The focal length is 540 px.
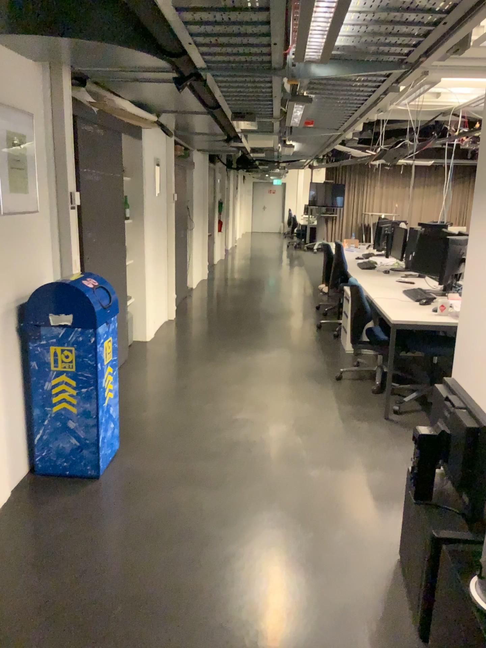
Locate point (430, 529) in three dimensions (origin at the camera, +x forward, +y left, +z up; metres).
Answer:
(1.96, -0.68, -0.77)

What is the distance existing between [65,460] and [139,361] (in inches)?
80.6

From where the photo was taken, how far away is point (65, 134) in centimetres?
315

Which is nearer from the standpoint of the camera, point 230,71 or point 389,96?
point 230,71

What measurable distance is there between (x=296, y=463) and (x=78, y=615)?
59.6 inches

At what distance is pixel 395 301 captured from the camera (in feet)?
14.0

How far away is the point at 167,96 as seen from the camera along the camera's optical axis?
410cm

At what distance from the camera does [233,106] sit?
363cm

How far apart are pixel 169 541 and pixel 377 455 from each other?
1.44 meters

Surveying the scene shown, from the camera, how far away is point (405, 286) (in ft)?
15.4

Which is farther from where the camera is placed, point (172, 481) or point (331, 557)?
point (172, 481)

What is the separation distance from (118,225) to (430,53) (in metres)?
2.80

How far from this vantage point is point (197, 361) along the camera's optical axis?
16.3ft

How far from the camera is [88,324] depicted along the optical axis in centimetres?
281

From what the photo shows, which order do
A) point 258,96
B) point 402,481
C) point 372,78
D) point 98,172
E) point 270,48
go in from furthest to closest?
point 98,172 → point 258,96 → point 402,481 → point 372,78 → point 270,48

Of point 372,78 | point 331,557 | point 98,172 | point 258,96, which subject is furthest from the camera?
point 98,172

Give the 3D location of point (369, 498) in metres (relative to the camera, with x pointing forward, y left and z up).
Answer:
(2.80, -0.66, -0.94)

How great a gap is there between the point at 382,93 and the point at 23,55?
1.96 m

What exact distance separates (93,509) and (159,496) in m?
0.33

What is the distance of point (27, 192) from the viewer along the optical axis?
279 centimetres

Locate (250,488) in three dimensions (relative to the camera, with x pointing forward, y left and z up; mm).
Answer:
(2883, -46, -916)

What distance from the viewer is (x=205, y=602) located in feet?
6.78

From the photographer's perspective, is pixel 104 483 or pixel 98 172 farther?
pixel 98 172
